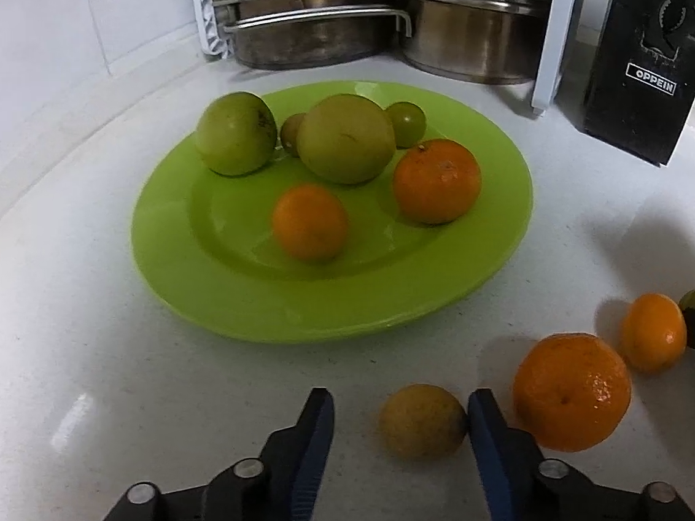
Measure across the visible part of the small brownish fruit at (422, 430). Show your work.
Physical size ≈ 2.5 cm
Edge pixels: (422, 383), (422, 462)
Size in the image = 462 - 383 = 79 px
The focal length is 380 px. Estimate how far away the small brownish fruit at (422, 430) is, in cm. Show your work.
Distance = focal length * physical size / size in the image = 380 * 2.5 / 79 = 12.0 cm
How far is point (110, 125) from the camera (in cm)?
27.9
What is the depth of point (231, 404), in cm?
13.1
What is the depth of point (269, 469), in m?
0.075
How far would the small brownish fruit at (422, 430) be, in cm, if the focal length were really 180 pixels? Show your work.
Distance = focal length * physical size / size in the image = 180 * 2.5 / 79 = 5.7 cm
